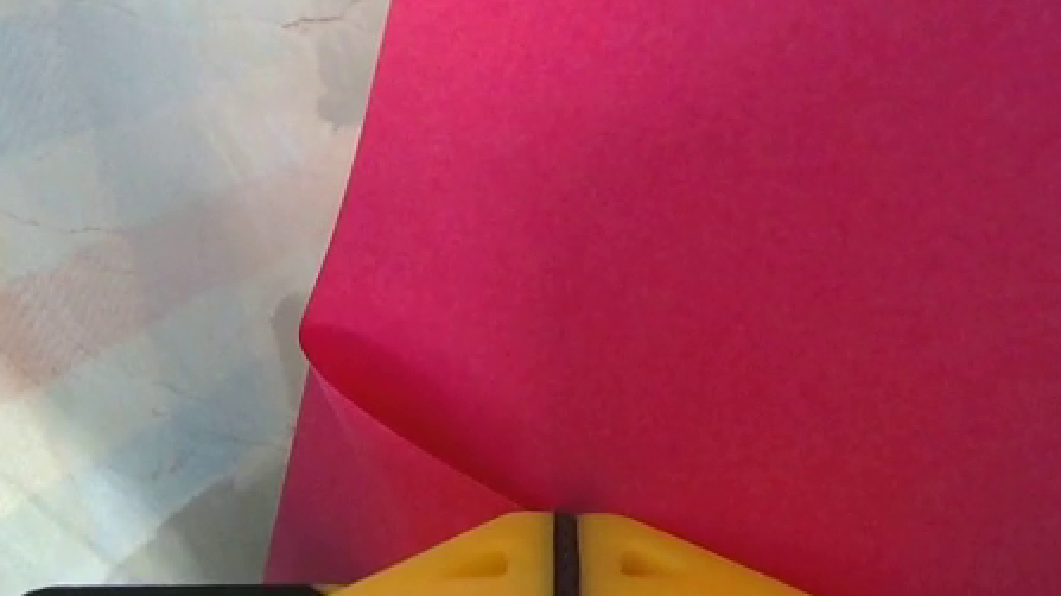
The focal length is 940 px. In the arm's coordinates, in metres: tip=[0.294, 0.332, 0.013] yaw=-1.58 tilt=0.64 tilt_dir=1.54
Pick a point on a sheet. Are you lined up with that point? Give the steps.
Sheet: pixel (874, 93)
Where the gripper would land if it went straight down: (579, 552)
Gap right in the picture ~ 0.024 m
Gap up in the picture ~ 0.052 m
Picture right, in the arm's axes = (cos(yaw), sin(yaw)) = (cos(-1.58), sin(-1.58)) = (-0.009, -1.000)
Picture up, in the arm's axes = (-sin(yaw), cos(yaw)) = (1.000, -0.009)
Move = gap right * picture right + gap up * picture up = 0.024 * (-0.009, -1.000) + 0.052 * (1.000, -0.009) = (0.052, -0.024) m
Target = tip + move = (0.294, 0.332) + (0.052, -0.024) = (0.346, 0.308) m
Length of the move = sqrt(0.052**2 + (-0.024)**2) = 0.057 m
Lined up (within 0.02 m)? 0.057 >= 0.02, so no
